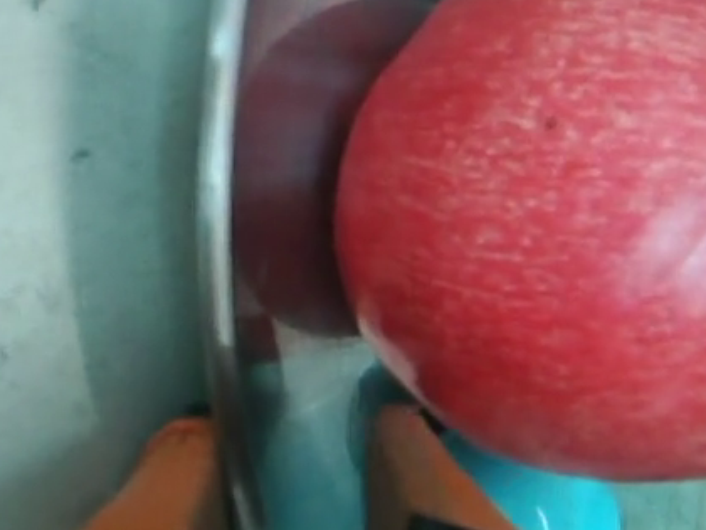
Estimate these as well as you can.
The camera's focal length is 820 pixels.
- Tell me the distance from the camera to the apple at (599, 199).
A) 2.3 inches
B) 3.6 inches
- B
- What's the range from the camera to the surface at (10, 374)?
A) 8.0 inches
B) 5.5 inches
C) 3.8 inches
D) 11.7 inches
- C
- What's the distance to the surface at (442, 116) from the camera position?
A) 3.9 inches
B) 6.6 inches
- A
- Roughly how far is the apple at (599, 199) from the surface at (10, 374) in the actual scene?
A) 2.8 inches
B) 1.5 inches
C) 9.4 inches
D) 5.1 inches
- A
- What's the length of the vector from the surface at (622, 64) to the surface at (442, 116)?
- 0.8 inches
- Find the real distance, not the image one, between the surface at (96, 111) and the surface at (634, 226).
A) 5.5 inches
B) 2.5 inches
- B
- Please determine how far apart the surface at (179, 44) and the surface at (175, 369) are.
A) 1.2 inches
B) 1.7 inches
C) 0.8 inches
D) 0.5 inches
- B
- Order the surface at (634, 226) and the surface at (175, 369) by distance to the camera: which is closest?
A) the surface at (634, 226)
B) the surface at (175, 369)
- A
